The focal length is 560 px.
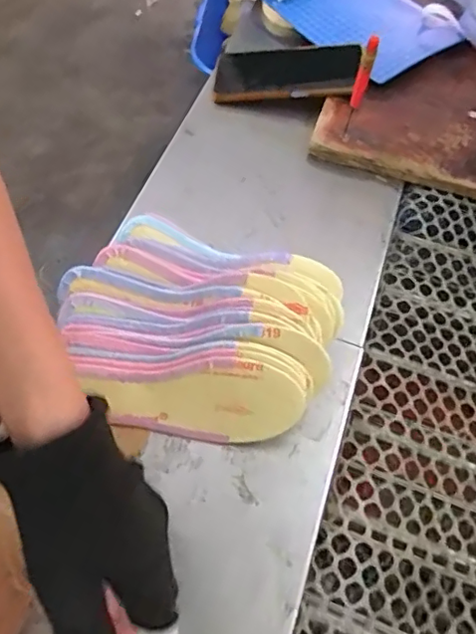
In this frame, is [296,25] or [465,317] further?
[296,25]

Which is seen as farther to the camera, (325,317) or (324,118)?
(324,118)

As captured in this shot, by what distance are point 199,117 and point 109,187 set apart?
3.246ft

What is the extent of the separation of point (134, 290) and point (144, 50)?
158.9cm

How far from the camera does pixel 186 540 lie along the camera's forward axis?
15.58 inches

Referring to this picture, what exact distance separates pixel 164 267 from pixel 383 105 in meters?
0.30

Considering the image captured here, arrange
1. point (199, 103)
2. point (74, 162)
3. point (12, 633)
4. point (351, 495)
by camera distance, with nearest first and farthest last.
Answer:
point (12, 633), point (351, 495), point (199, 103), point (74, 162)

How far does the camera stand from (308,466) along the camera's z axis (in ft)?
1.36

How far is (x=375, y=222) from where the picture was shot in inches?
20.16

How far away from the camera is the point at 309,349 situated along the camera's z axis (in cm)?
39.0

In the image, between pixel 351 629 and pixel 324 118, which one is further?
pixel 324 118

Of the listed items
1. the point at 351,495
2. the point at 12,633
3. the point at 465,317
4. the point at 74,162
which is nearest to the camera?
the point at 12,633

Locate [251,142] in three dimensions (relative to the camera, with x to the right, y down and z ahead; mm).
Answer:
(14, -184, 564)

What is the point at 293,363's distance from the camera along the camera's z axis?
0.39 meters

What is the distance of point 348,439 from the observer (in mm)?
436

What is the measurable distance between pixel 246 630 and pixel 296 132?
0.43m

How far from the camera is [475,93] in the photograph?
0.58m

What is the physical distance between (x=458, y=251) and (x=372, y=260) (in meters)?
0.09

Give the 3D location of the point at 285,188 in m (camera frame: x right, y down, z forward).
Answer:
(0.047, -0.130, 0.547)

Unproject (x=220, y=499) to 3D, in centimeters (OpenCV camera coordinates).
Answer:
(-1.3, 12.3, 40.5)

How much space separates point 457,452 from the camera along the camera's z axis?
0.45 m

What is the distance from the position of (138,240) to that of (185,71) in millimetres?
1277

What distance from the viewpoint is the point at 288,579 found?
385 mm
